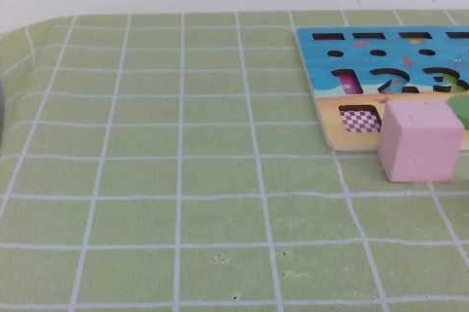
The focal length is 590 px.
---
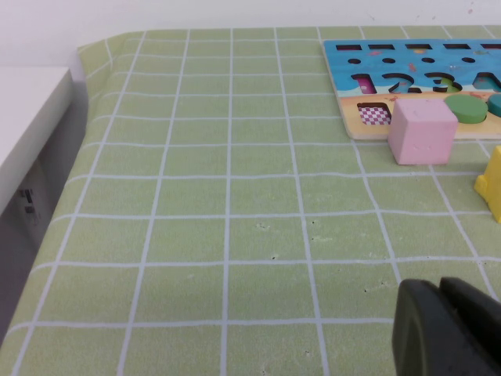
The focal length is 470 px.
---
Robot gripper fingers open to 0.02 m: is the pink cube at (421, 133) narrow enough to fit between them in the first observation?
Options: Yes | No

No

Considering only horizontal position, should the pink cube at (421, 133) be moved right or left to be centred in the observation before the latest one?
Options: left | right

left

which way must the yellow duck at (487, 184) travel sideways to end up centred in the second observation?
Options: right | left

left

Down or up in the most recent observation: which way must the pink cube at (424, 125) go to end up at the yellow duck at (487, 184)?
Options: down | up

down

